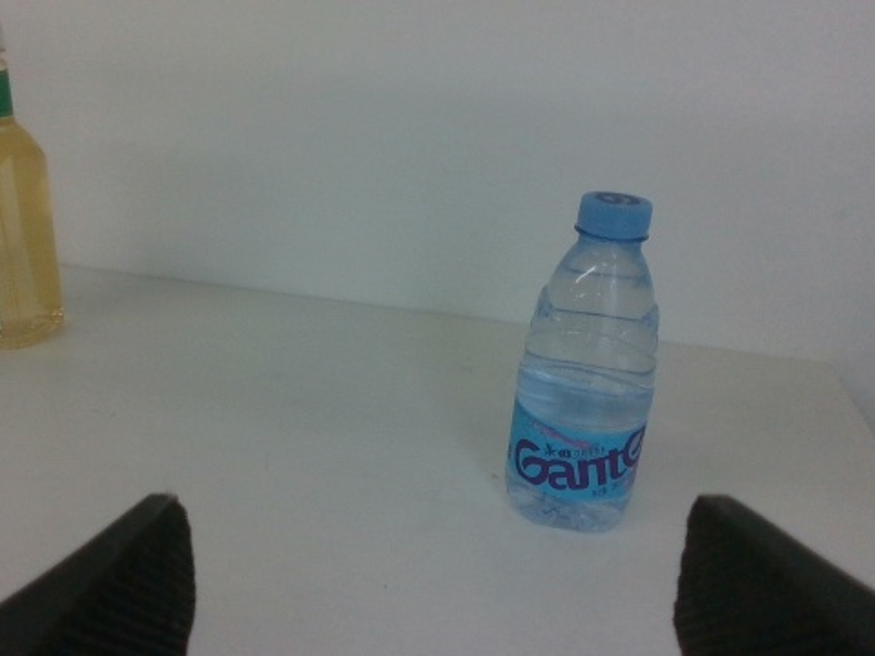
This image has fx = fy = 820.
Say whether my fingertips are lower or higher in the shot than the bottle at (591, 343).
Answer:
Lower.
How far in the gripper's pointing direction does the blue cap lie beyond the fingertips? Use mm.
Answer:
244 millimeters.
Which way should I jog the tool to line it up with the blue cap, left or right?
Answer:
Right.
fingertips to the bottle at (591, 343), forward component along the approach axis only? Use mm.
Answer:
246 millimeters.
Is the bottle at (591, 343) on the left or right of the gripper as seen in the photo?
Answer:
Right.
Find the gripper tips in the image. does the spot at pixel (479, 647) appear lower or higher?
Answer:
Lower.
